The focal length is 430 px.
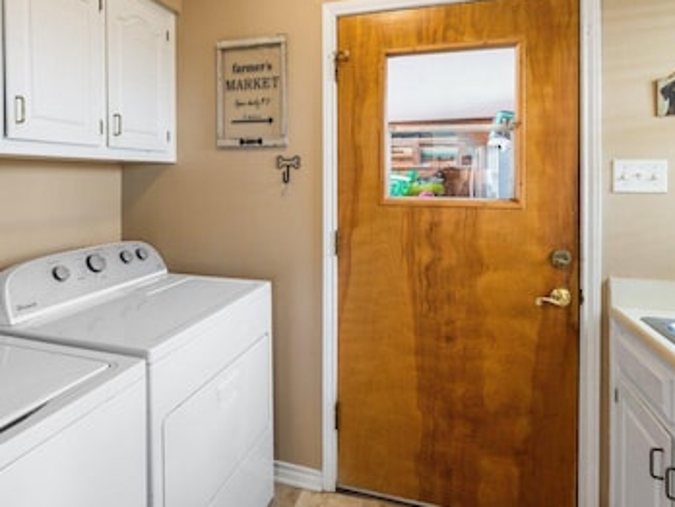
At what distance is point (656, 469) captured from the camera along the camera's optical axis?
139cm

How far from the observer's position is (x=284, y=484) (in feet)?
6.99

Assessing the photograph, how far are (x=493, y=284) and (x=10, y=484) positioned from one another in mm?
1568

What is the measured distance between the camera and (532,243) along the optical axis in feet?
5.67

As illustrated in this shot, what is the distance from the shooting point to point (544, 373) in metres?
1.80

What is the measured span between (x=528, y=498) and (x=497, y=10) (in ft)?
6.18

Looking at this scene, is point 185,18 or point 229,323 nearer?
point 229,323

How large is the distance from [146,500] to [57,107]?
47.8 inches

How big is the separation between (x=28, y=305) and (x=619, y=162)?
2.07 m

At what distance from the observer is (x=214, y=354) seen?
146 cm

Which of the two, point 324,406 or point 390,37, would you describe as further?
point 324,406

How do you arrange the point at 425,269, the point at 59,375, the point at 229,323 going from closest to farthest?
the point at 59,375, the point at 229,323, the point at 425,269

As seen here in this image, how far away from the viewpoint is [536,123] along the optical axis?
1645 mm

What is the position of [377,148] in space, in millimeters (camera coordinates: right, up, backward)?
(160, 458, -1806)

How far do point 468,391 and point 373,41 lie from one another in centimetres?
148

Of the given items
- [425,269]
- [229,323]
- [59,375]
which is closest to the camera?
[59,375]

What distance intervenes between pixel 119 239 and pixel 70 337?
1019 millimetres

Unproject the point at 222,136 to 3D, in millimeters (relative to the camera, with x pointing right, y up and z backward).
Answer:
(-550, 561, -1954)

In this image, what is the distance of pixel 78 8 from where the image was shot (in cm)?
139

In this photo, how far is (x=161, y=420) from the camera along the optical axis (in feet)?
3.97

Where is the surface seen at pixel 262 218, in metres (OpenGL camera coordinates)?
(-0.35, 0.18, -1.98)

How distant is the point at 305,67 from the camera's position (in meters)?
1.82
